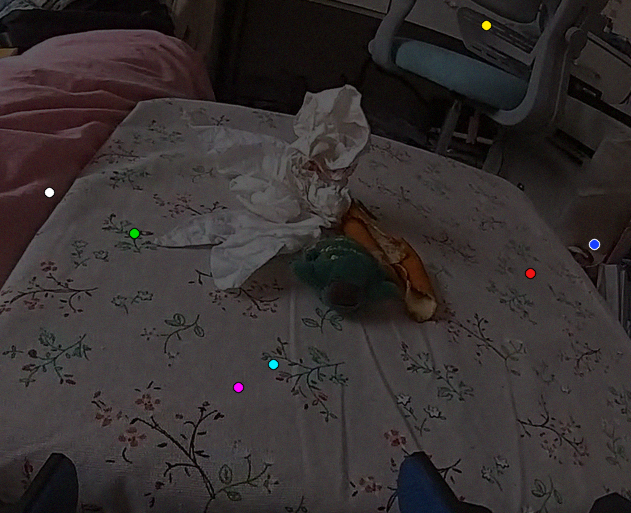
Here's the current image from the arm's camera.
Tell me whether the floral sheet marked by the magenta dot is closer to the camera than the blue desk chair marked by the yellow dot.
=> yes
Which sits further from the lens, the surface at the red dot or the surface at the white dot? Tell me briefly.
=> the surface at the red dot
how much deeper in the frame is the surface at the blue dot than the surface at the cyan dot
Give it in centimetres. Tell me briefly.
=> 75.4 cm more distance.
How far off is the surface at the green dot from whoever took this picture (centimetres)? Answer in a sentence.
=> It's roughly 29.2 cm from the lens.
